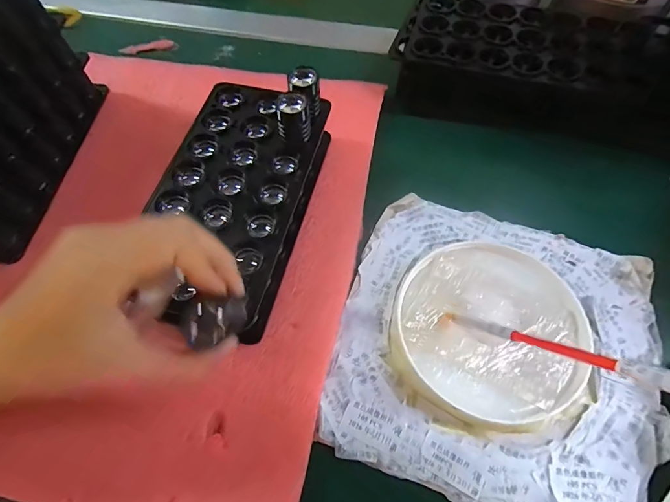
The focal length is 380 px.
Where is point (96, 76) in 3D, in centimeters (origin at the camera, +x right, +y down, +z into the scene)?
(-22.2, -16.2, 34.5)

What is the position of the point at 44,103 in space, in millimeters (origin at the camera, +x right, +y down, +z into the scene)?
(-236, -120, 298)

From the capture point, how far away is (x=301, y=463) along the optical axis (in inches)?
8.59

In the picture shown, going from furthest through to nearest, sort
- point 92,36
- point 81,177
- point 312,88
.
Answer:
point 92,36, point 81,177, point 312,88

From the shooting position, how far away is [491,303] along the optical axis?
25.7 centimetres

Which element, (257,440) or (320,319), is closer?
(257,440)

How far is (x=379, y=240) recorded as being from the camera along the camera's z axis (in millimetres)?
297

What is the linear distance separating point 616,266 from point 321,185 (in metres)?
0.23

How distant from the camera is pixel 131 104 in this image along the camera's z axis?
1.189 feet

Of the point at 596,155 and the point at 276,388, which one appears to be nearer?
the point at 276,388

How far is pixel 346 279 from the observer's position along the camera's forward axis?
0.900ft

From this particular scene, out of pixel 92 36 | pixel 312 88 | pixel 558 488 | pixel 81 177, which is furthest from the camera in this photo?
pixel 92 36

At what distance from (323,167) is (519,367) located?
205 millimetres

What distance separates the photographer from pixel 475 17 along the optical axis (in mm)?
359

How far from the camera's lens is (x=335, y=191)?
1.019 feet

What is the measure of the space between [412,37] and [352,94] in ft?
0.23

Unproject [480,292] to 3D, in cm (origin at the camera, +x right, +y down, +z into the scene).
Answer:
(9.8, 2.9, 26.3)

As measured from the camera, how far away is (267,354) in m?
0.25

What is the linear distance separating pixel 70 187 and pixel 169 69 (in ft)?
0.51

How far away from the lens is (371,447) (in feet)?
0.75

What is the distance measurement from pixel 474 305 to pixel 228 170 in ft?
0.64

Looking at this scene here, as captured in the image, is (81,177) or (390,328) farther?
(81,177)

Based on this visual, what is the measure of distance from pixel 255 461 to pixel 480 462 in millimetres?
133
